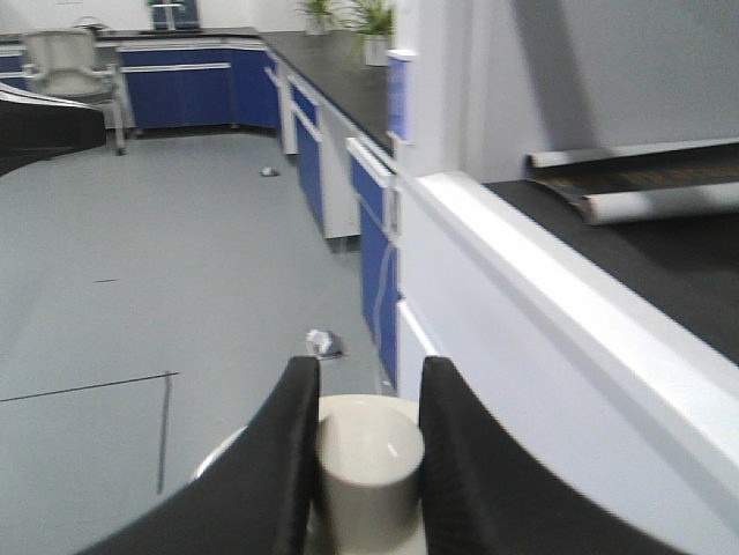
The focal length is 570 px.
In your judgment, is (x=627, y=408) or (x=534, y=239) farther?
(x=534, y=239)

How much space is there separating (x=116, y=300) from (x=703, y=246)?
196.4cm

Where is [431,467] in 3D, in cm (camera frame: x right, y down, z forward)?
(1.1, 3.8, 10.5)

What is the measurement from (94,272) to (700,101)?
2157 mm

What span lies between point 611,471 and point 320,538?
0.39 metres

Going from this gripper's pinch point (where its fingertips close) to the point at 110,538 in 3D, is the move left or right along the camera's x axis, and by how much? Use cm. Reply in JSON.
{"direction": "left", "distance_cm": 2.7}

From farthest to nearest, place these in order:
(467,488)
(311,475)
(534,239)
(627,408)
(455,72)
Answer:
1. (455,72)
2. (534,239)
3. (627,408)
4. (311,475)
5. (467,488)

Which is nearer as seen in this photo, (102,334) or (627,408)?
(627,408)

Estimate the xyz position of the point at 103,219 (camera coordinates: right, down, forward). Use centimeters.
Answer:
(-129.1, -20.1, 274.1)

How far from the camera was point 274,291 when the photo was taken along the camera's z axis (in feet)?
6.95

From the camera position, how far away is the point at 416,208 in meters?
0.81

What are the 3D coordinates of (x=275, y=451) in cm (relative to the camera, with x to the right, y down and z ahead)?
(-1.4, 2.7, 8.1)

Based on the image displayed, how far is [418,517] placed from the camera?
110 mm

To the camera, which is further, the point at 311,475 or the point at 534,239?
the point at 534,239

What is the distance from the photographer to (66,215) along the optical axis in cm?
278.8

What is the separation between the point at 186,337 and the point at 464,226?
144.7 centimetres

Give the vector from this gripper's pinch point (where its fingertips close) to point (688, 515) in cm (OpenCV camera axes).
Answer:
(19.7, 12.8, 23.7)

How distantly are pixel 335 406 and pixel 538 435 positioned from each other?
0.47 metres

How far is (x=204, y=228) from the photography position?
263.2 centimetres

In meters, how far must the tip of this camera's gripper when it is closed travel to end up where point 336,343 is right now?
1.69

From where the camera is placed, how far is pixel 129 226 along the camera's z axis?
2.67 meters

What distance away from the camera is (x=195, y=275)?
7.321 ft

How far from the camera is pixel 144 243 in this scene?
2.50 meters

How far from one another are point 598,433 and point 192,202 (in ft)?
9.04

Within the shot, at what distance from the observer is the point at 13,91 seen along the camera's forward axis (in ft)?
1.06

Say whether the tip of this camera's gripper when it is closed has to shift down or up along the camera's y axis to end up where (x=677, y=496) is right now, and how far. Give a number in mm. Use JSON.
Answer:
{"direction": "down", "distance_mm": 120}

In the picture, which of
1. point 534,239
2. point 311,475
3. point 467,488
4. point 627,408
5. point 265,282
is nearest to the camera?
point 467,488
